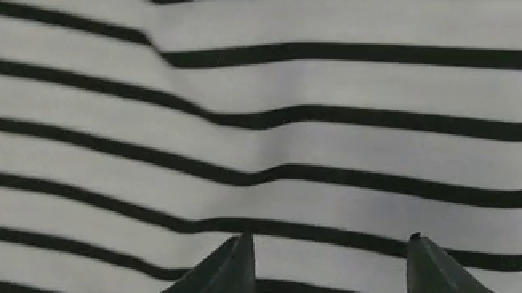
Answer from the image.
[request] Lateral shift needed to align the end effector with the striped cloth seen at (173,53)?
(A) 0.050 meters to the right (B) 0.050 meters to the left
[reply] (B) 0.050 meters to the left
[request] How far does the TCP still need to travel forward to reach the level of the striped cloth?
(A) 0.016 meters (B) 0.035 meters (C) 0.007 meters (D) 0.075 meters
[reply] (D) 0.075 meters
